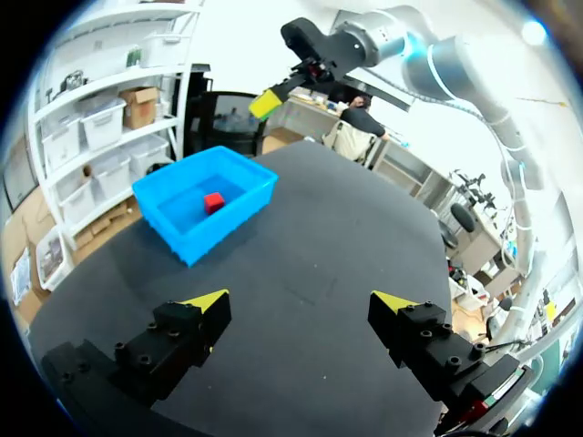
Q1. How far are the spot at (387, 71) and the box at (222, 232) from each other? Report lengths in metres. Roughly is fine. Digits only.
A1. 3.08

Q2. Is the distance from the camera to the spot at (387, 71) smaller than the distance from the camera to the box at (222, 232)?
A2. no

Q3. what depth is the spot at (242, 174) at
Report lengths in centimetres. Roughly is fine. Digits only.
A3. 39

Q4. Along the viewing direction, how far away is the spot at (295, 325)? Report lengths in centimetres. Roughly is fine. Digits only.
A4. 24

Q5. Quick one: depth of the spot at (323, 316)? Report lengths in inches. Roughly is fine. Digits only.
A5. 10

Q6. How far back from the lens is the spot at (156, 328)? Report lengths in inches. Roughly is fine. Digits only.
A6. 2

